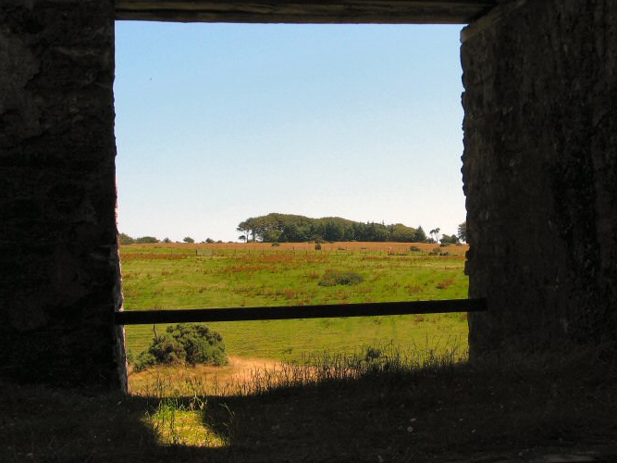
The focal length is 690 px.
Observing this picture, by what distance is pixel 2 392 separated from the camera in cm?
478

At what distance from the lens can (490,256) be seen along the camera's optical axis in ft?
20.1

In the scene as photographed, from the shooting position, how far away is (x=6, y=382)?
5.00m

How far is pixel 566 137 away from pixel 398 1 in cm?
179

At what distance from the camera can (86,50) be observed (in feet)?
17.2

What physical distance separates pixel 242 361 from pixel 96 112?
8261 mm

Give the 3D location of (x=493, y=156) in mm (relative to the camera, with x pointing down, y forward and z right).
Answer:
(-664, 6059, 1629)

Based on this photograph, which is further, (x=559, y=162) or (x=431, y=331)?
(x=431, y=331)

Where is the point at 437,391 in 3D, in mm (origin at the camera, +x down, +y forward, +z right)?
(989, 4265, 797)

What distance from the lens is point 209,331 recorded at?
1406 centimetres

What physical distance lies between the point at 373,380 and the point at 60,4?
12.0 ft

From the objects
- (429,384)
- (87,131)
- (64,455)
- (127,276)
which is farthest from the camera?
(127,276)

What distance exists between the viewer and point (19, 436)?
3.80m

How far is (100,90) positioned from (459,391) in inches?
135

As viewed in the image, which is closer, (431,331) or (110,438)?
(110,438)

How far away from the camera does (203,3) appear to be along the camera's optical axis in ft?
18.1

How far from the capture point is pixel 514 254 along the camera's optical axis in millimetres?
5789

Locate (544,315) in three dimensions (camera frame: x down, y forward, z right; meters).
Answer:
(0.66, 5.43, 1.86)

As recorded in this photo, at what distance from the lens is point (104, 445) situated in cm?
356

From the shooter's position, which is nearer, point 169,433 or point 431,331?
point 169,433

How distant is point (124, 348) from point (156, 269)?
17217 mm

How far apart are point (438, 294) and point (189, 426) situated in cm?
1479

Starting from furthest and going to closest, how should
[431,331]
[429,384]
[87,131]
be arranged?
[431,331], [87,131], [429,384]
